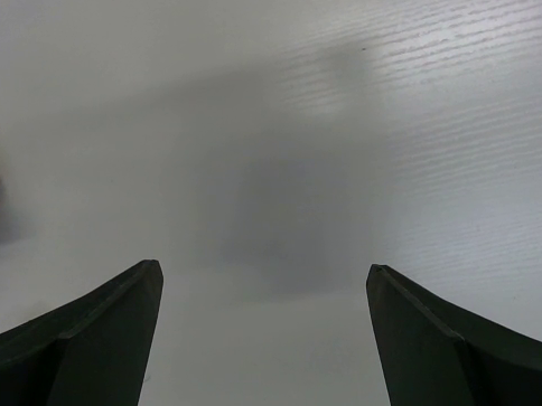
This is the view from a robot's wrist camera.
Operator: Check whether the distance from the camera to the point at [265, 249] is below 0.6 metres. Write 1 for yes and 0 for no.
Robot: 1
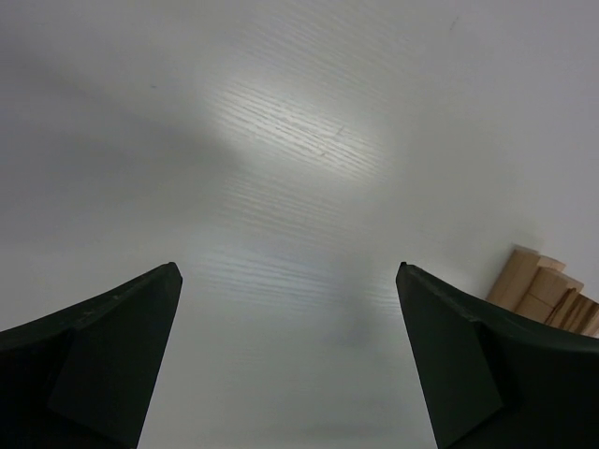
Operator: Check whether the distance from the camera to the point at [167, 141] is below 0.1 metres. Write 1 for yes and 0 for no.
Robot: 0
